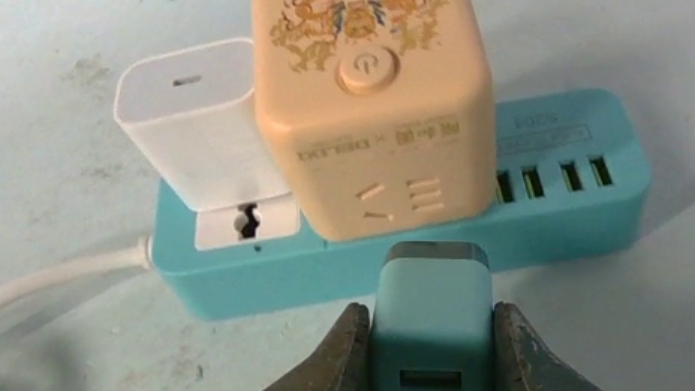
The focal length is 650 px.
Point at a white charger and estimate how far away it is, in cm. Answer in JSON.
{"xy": [184, 90], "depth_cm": 17.7}
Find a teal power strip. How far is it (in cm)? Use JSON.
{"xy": [572, 168], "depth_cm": 20.5}
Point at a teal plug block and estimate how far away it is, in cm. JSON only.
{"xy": [432, 310], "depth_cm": 13.3}
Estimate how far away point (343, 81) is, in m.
0.149
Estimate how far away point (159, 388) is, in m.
0.208
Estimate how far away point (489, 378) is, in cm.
13.0
